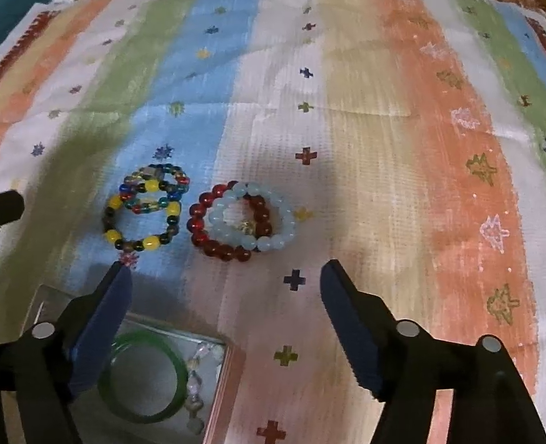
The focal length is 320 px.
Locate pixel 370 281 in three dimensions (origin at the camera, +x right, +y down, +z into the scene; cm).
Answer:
(7.5, 4.6, 23.1)

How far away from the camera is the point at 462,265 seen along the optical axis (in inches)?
9.12

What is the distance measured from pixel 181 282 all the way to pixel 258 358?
0.085 m

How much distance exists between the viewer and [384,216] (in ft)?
0.833

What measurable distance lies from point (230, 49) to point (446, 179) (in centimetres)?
30.6

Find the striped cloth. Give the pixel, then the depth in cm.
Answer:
[411,162], 27.4 cm

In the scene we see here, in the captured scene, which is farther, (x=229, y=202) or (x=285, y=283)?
(x=229, y=202)

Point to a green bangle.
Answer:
(143, 377)

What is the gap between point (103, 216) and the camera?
0.873 ft

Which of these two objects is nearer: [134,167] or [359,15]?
[134,167]

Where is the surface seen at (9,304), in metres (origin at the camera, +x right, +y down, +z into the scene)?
(-0.248, 0.089, 0.218)

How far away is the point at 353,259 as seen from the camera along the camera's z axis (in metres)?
0.239

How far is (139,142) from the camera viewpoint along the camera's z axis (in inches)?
12.01

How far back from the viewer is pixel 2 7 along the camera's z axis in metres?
0.426

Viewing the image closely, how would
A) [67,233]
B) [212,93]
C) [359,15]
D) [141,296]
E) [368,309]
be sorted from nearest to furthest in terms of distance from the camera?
1. [368,309]
2. [141,296]
3. [67,233]
4. [212,93]
5. [359,15]

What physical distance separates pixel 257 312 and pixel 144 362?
9.4 centimetres

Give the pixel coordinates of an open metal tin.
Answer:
(212,433)

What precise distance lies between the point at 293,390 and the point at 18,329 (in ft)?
0.807

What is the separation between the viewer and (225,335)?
0.726ft

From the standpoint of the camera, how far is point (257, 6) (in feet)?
1.348

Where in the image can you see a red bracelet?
(212, 229)
